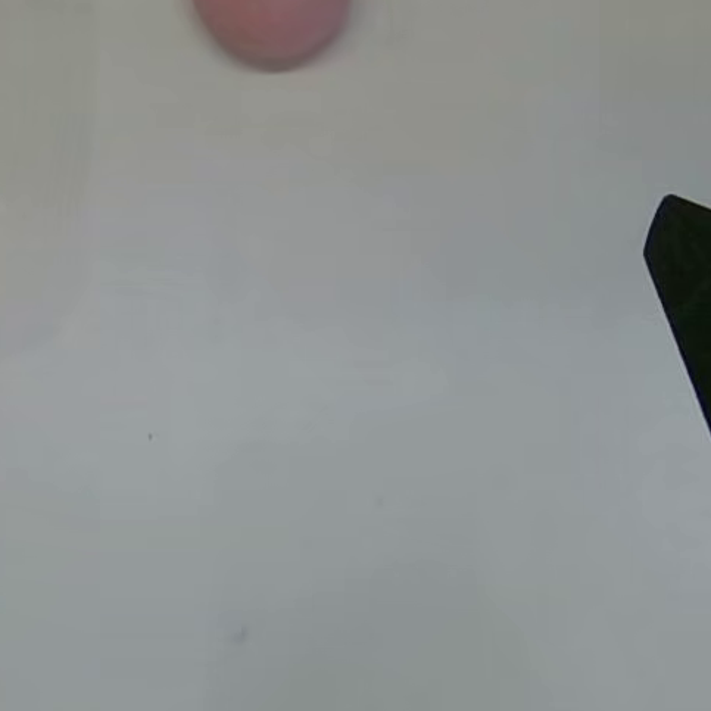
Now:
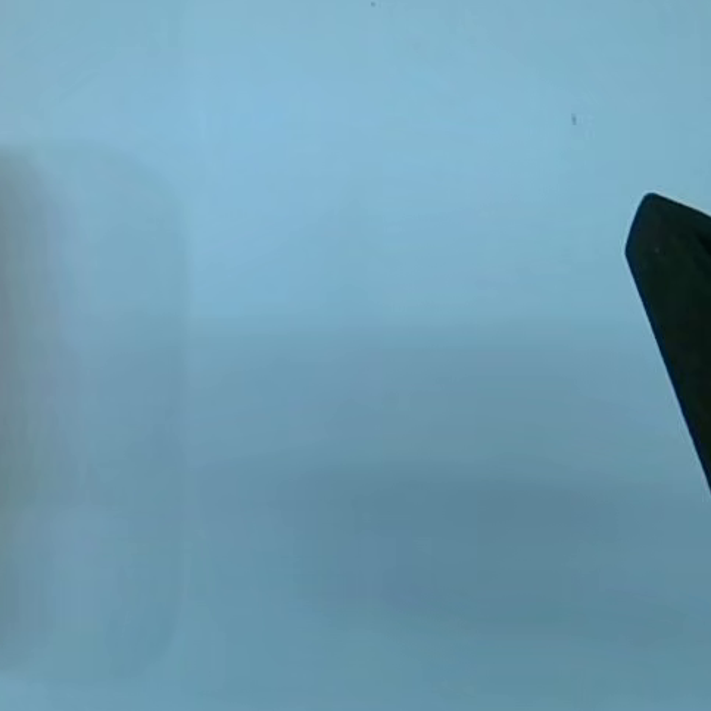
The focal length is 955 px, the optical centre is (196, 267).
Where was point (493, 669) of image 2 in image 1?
[375, 341]
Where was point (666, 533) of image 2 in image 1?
[511, 208]
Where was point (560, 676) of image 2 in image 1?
[434, 341]
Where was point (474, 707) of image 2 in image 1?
[360, 379]
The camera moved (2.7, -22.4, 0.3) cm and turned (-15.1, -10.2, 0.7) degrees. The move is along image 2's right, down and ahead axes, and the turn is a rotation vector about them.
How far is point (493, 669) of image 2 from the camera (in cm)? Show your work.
Same point in image 1: (375, 341)
Lens distortion: small
Corrected for the turn = (375, 341) rotated by (15.1, 10.2, -0.7) degrees = (564, 80)
Parallax in y = 80 - 669 = -589 px
Pixels from centre = 80 - 267 = -187 px
Depth = (focal length * move down - pixels from centre * move ahead) / parallax = (955 * (-22.4) - (-187) * 0.3) / (-589) = (-21392 - (-56.1)) / (-589) = -21335.9 / (-589) = 36.2 cm
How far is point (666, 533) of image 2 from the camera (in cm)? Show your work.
Same point in image 1: (511, 208)
Lens distortion: small
Corrected for the turn = (511, 208) rotated by (15.1, 10.2, -0.7) degrees = (737, -78)
Parallax in y = -78 - 533 = -611 px
Pixels from centre = -78 - 267 = -345 px
Depth = (focal length * move down - pixels from centre * move ahead) / parallax = (955 * (-22.4) - (-345) * 0.3) / (-611) = (-21392 - (-103.5)) / (-611) = -21288.5 / (-611) = 34.8 cm
